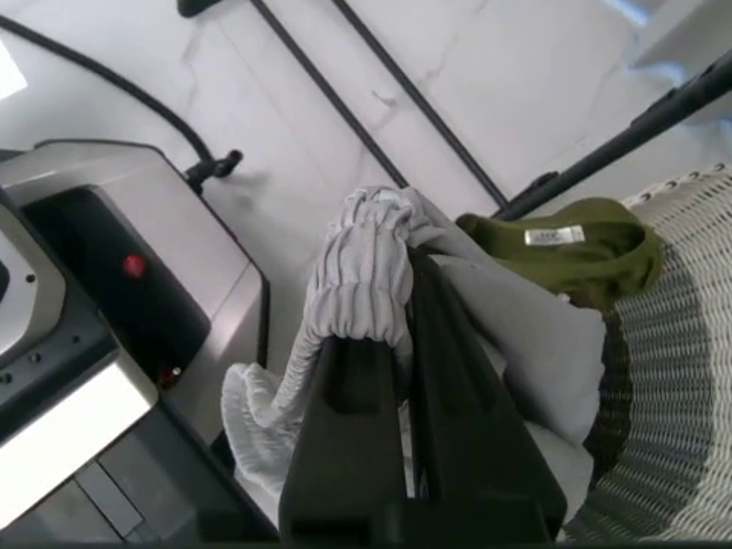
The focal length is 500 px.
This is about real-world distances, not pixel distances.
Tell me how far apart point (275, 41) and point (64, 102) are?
16.26 inches

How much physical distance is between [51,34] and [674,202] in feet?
3.506

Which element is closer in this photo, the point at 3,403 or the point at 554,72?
the point at 3,403

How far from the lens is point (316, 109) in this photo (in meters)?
0.970

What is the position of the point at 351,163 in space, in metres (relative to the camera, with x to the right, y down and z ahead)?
(-0.029, -0.215, 0.961)

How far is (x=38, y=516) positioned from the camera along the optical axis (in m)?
0.344

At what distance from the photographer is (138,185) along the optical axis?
64.3cm

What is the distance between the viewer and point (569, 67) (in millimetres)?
1074

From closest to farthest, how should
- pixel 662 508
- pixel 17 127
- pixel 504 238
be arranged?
pixel 504 238
pixel 662 508
pixel 17 127

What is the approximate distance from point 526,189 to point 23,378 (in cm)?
88.3

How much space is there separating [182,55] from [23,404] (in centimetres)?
78.9

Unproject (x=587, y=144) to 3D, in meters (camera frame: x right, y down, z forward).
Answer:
(0.464, -0.273, 1.046)

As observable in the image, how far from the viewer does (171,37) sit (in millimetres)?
950

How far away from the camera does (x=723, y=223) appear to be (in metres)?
0.623

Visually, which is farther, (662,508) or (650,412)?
(650,412)

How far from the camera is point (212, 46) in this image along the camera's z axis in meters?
0.959

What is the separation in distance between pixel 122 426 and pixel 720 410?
67.6cm

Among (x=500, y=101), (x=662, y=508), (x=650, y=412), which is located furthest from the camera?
(x=500, y=101)

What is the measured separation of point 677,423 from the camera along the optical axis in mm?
671

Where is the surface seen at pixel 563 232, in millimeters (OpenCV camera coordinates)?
(188, -40, 476)

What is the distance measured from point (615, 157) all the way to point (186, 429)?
53.8 centimetres

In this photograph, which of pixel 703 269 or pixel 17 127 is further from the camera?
pixel 17 127

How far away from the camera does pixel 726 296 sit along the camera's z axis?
647 mm
